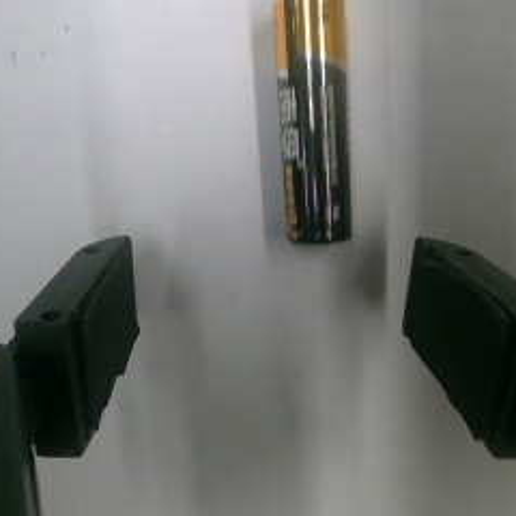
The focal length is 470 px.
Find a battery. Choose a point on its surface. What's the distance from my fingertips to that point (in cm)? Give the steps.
Where the fingertips would meet: pixel (270, 285), depth ~ 11.2 cm
Battery: pixel (308, 59), depth ~ 9.0 cm
Forward = object depth - fingertip depth = 9.0 - 11.2 = -2.2 cm
Right of the fingertips ~ 0.6 cm
Down from the fingertips ~ -4.5 cm
Total distance = sqrt(forward**2 + right**2 + down**2) = sqrt((-2.2)**2 + 0.6**2 + (-4.5)**2) = 5.0 cm
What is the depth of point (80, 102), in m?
0.10
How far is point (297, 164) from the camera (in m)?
0.09
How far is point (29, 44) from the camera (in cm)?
9.9
